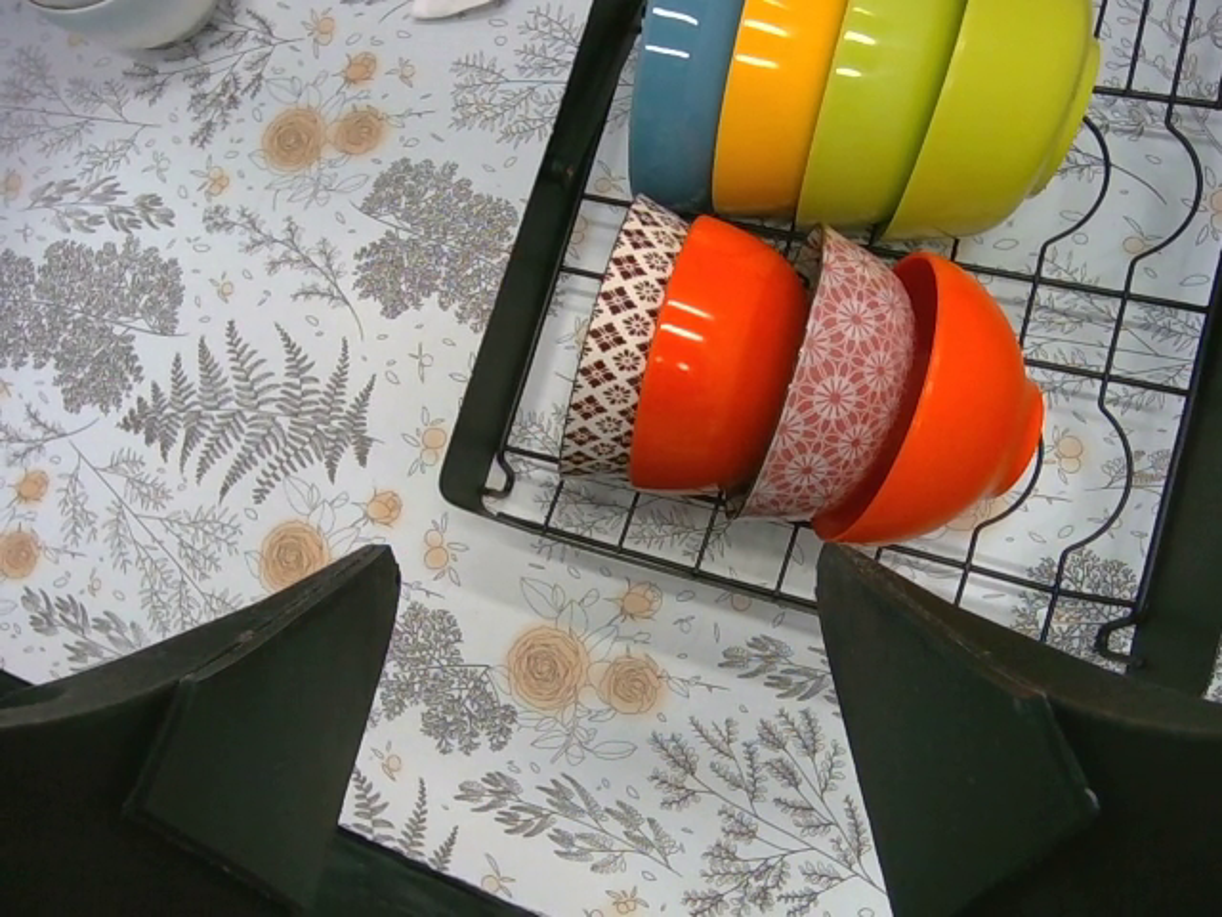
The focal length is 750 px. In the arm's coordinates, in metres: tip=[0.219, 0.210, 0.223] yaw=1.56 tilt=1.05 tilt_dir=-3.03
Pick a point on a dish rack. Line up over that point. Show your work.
Dish rack: at (1142, 619)
Where the gripper would land: (693, 579)
Gap right in the image ~ 0.176 m
Gap up in the image ~ -0.015 m
Image right, in the arm's axes = (cos(yaw), sin(yaw)) = (cos(1.56), sin(1.56)) = (0.011, 1.000)
Image up, in the arm's axes = (-sin(yaw), cos(yaw)) = (-1.000, 0.011)
Move = gap right * image right + gap up * image up = 0.176 * (0.011, 1.000) + (-0.015) * (-1.000, 0.011) = (0.017, 0.176) m
Target = tip + move = (0.219, 0.210) + (0.017, 0.176) = (0.236, 0.386) m
Length of the move = sqrt(0.017**2 + 0.176**2) = 0.177 m
Lined up before moving (within 0.02 m)? 0.177 >= 0.02, so no
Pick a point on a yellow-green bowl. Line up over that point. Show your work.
Yellow-green bowl: at (898, 42)
Where the gripper would land: (693, 579)
Gap right in the image ~ 0.080 m
Gap up in the image ~ 0.178 m
Image right, in the arm's axes = (cos(yaw), sin(yaw)) = (cos(1.56), sin(1.56)) = (0.011, 1.000)
Image up, in the arm's axes = (-sin(yaw), cos(yaw)) = (-1.000, 0.011)
Move = gap right * image right + gap up * image up = 0.080 * (0.011, 1.000) + 0.178 * (-1.000, 0.011) = (-0.177, 0.082) m
Target = tip + move = (0.219, 0.210) + (-0.177, 0.082) = (0.042, 0.292) m
Length of the move = sqrt((-0.177)**2 + 0.082**2) = 0.195 m
Lined up before moving (within 0.02 m)? 0.195 >= 0.02, so no
